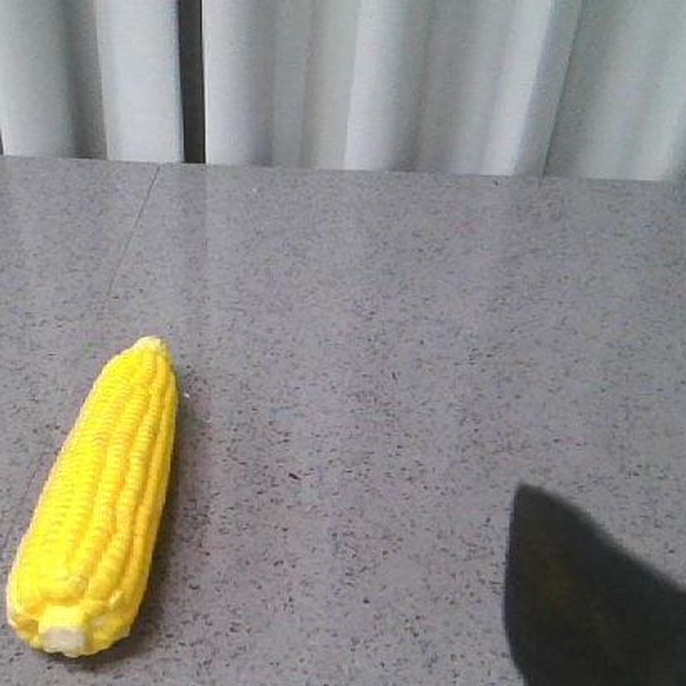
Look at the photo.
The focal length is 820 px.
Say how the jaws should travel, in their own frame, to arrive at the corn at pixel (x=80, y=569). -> Left 5.8 cm; down 10.1 cm; forward 14.6 cm
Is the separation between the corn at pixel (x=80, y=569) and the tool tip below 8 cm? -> No
